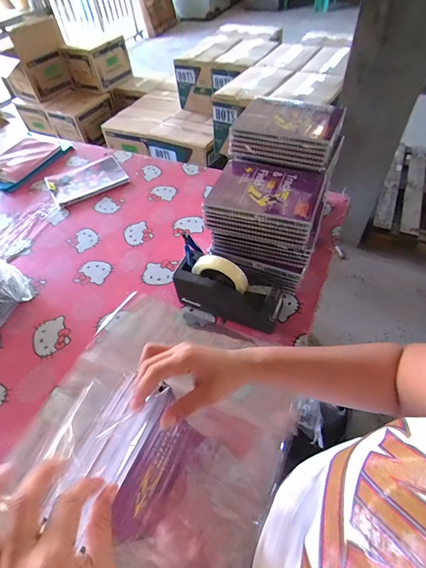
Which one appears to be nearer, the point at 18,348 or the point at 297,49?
the point at 18,348

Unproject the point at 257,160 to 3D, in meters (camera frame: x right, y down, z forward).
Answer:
(0.092, -0.258, 0.646)

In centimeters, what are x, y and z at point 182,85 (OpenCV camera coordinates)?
(-20.0, -127.7, 199.0)

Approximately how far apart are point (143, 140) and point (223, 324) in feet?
5.877

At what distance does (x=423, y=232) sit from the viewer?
166.9 centimetres

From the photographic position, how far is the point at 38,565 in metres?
0.176

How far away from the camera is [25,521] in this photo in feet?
0.634

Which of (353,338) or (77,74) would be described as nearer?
(353,338)

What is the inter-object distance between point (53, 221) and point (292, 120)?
653mm

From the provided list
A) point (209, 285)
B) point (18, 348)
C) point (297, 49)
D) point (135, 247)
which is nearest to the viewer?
point (209, 285)

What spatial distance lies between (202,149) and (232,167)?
119.0 cm

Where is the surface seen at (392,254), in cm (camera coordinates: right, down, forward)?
(95.8, -15.8, 165.1)

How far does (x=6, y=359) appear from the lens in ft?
1.958

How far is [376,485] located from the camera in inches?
8.60

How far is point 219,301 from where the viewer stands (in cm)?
56.9

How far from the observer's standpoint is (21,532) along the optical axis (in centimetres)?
18.8

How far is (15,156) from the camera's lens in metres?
0.999

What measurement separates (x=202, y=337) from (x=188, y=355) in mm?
306

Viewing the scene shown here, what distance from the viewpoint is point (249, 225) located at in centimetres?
56.6

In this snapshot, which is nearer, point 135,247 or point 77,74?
point 135,247

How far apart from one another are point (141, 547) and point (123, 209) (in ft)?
2.391

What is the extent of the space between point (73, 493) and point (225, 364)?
0.169 meters

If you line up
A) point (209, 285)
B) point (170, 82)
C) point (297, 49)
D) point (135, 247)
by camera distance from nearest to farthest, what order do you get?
1. point (209, 285)
2. point (135, 247)
3. point (297, 49)
4. point (170, 82)
